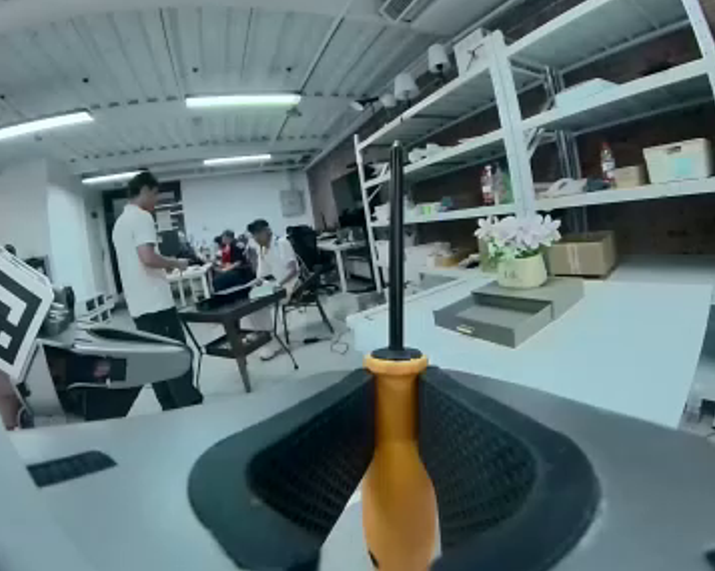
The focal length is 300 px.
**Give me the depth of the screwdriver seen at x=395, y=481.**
around 0.12 meters

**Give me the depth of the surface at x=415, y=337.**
around 0.69 meters

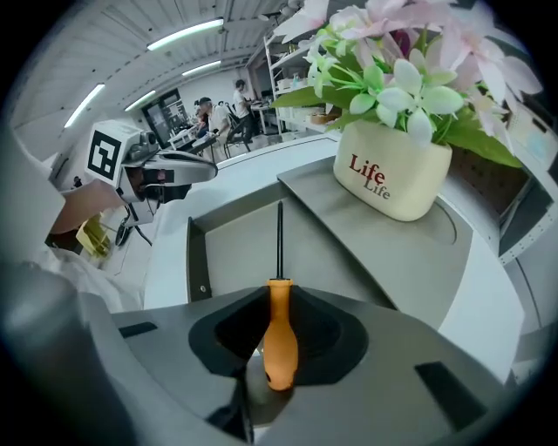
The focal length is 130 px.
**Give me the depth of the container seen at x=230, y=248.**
around 0.17 meters

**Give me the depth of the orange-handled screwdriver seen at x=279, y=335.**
around 0.10 meters

